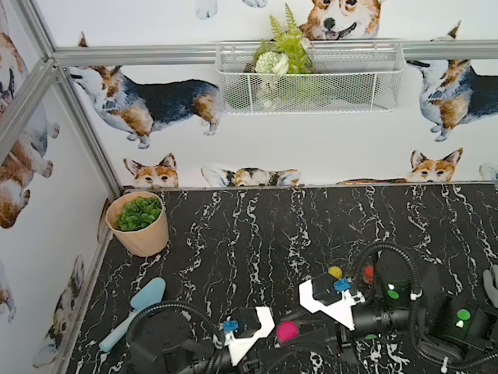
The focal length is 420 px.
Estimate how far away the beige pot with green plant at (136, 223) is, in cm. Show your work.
Edges: (131, 189), (141, 257)
Physical size ≈ 17.8 cm
Size in the image = √((141 - 131)² + (257 - 189)²) = 69 px
Distance = focal length · physical size / size in the image = 420 · 17.8 / 69 = 108.3 cm
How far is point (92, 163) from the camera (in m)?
1.147
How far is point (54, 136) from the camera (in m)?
0.968
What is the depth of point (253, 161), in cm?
123.5
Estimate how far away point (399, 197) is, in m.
1.224
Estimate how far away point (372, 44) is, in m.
0.943
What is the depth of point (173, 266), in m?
1.075
